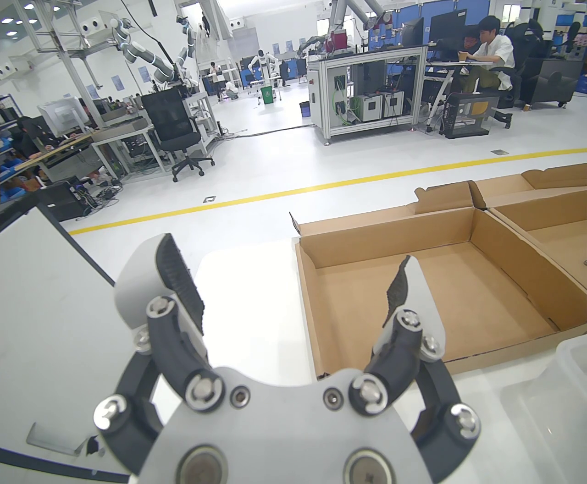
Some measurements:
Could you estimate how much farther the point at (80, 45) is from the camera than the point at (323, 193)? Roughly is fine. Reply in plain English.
Roughly 0.8 metres.
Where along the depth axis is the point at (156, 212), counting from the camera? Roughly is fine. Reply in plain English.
Its depth is about 2.3 metres.
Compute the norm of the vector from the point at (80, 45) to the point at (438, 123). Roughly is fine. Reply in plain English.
5.2 metres
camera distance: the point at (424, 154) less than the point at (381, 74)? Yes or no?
yes
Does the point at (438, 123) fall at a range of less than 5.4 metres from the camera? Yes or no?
yes
